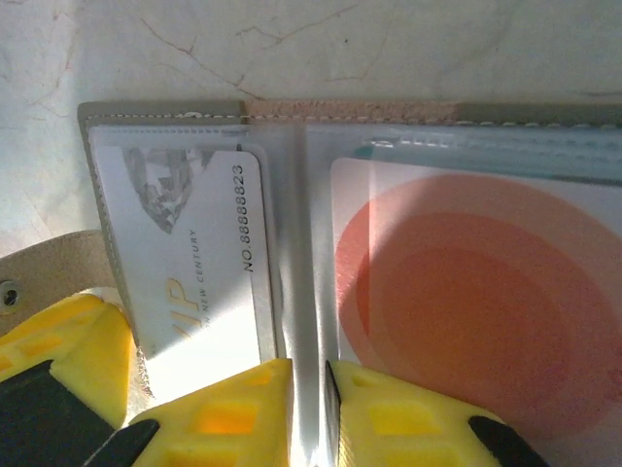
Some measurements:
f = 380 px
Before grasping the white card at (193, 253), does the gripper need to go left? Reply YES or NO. YES
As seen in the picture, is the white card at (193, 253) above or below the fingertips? above
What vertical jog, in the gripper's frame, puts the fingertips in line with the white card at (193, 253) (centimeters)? up: 2.5 cm
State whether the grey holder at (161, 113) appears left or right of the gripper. left
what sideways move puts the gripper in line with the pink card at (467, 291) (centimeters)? right: 2.6 cm
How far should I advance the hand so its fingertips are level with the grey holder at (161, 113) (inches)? 1.3 in
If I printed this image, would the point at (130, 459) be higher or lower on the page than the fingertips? lower
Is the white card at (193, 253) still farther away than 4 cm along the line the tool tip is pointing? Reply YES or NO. NO
